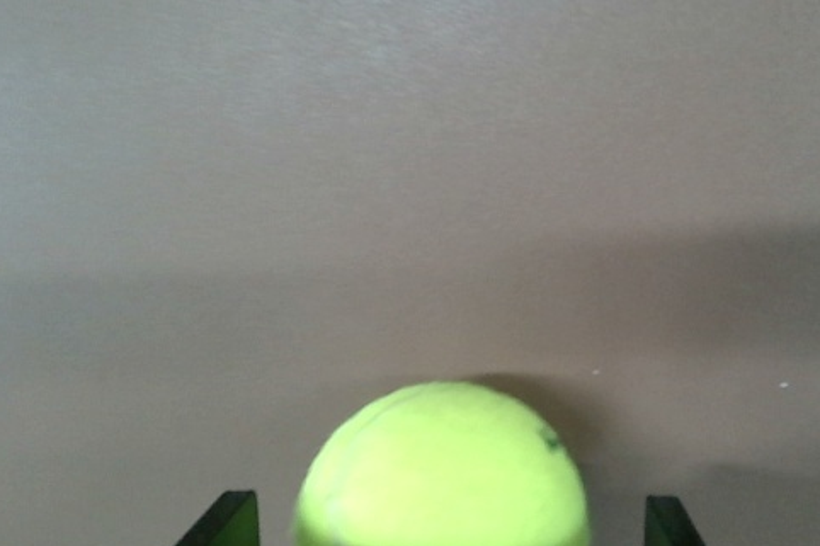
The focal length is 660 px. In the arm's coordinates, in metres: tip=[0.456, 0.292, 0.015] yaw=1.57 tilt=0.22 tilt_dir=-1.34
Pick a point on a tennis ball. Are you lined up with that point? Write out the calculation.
Tennis ball: at (443, 529)
Spot straight below the gripper: (457, 511)
Offset right in the picture ≈ 0.006 m, after correcting for the viewing angle (in raw pixels, the point is left of the landing spot)
Offset up in the picture ≈ 0.013 m, after correcting for the viewing angle (in raw pixels, the point is below the landing spot)
Picture right, in the arm's axes = (cos(yaw), sin(yaw)) = (cos(1.57), sin(1.57)) = (0.001, 1.000)
Picture up, in the arm's axes = (-sin(yaw), cos(yaw)) = (-1.000, 0.001)
Move = offset right · picture right + offset up · picture up = 0.006 · (0.001, 1.000) + 0.013 · (-1.000, 0.001) = (-0.013, 0.006) m
Target = tip + move = (0.456, 0.292) + (-0.013, 0.006) = (0.443, 0.298) m
Distance to move = √((-0.013)² + 0.006²) = 0.014 m
Lined up (within 0.02 m)? 0.014 < 0.02, so yes
